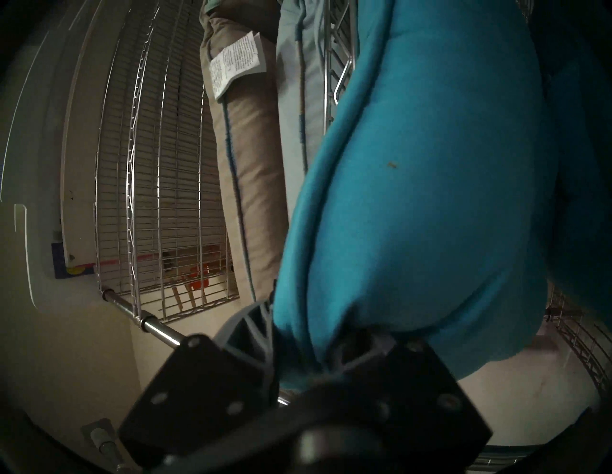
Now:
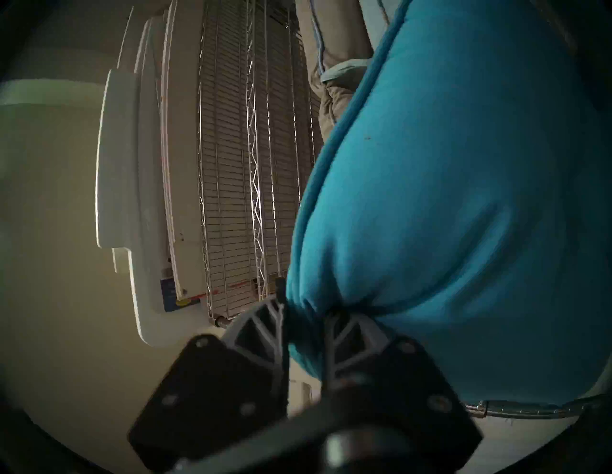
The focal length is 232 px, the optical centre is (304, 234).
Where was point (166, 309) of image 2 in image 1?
[57, 276]
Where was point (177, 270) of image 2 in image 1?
[65, 233]
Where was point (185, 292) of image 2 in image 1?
[72, 258]
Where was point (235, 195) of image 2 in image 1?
[140, 154]
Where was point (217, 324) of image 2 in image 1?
[105, 298]
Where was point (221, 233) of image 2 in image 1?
[119, 196]
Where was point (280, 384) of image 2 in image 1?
on the gripper
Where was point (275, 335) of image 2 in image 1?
on the gripper
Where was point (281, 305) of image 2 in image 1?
on the gripper
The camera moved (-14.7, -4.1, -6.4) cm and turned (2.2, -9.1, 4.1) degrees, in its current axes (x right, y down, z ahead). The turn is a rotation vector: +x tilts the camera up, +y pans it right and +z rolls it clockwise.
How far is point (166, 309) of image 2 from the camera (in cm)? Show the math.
In image 1: (57, 276)
Lens distortion: too large to triangulate
Estimated depth ~ 60.6 cm
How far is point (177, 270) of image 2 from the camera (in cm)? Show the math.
In image 1: (65, 233)
Lens distortion: too large to triangulate
Estimated depth ~ 58.5 cm
